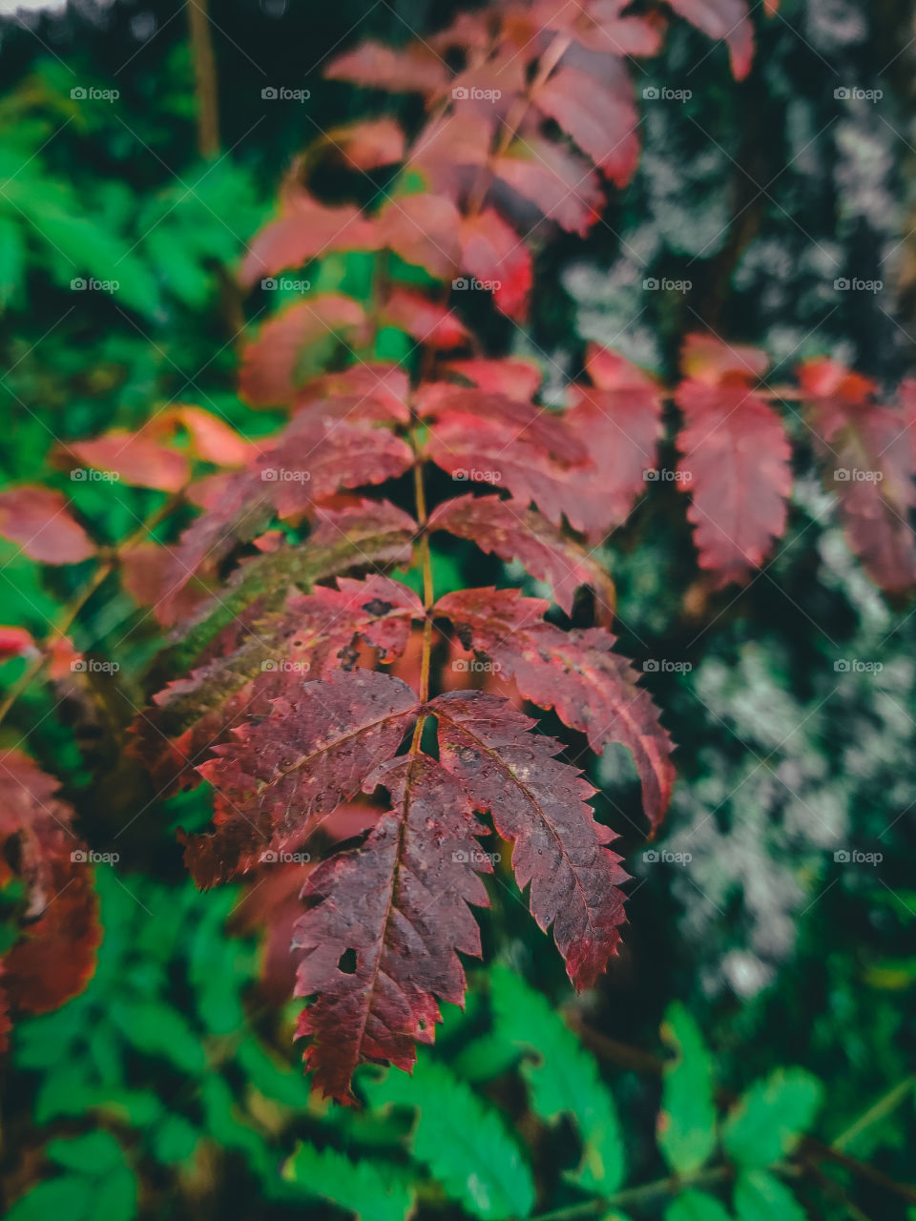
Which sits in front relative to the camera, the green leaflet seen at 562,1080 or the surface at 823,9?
the green leaflet seen at 562,1080

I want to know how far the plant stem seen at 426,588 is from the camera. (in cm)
about 10.2 cm

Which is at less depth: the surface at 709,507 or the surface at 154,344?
the surface at 709,507

